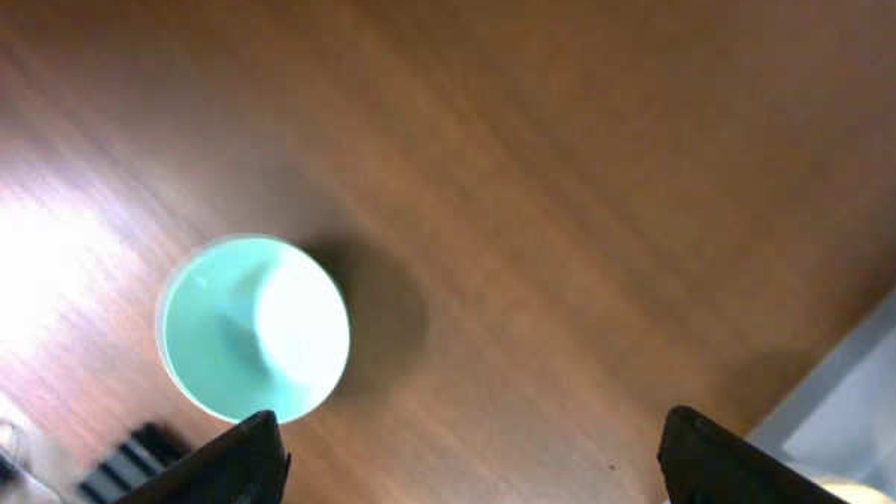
Please estimate the fingertips' distance from the pale green bowl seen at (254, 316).
A: 16.9cm
B: 94.1cm
C: 30.0cm
D: 53.1cm
Answer: C
